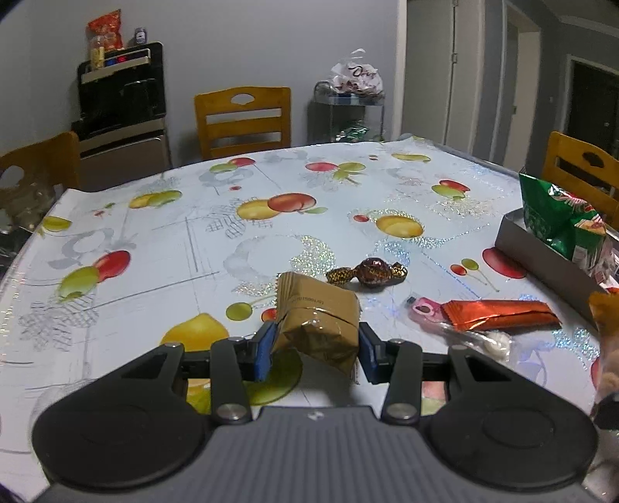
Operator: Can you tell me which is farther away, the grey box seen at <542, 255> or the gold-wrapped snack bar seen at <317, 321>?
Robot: the grey box
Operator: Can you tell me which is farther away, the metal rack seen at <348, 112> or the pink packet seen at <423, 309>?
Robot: the metal rack
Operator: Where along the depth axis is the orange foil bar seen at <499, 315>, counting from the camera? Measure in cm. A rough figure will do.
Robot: approximately 17 cm
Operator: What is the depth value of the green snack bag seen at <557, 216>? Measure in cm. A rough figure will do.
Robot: approximately 20 cm
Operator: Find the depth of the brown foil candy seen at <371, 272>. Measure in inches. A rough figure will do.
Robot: approximately 8 in
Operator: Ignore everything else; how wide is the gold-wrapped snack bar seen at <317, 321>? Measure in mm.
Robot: approximately 45 mm
